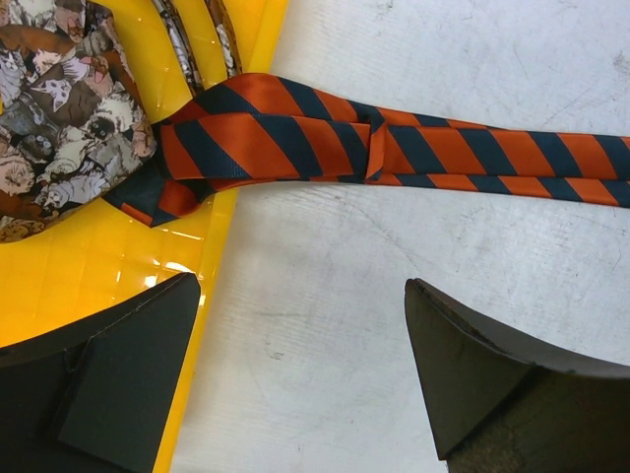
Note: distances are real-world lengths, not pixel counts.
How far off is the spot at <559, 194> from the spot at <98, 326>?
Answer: 33.7 cm
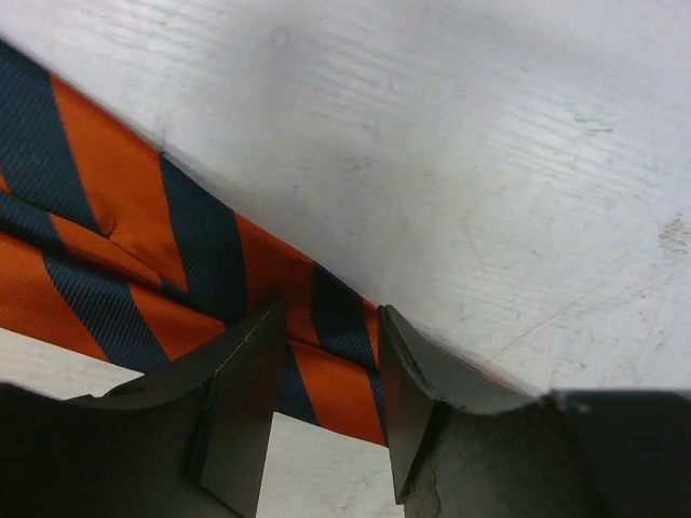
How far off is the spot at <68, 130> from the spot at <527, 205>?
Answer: 14.8 cm
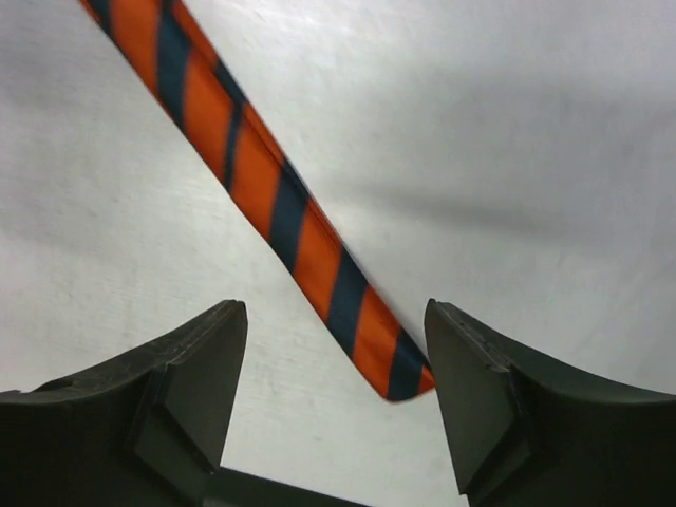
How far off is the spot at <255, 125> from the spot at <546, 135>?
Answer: 14.9 cm
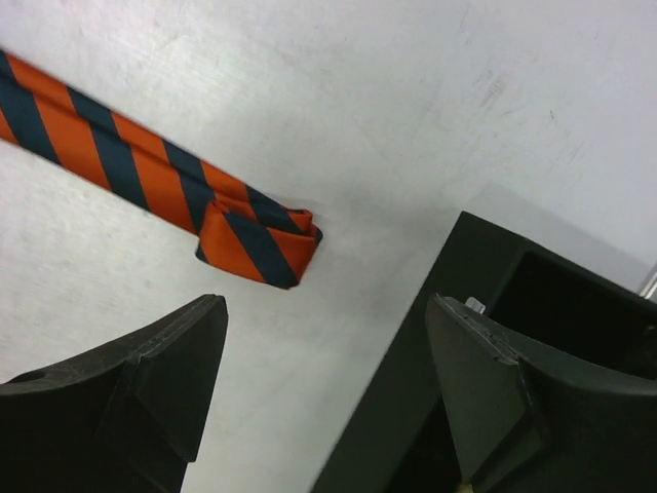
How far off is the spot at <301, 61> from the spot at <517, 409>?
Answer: 24.1 cm
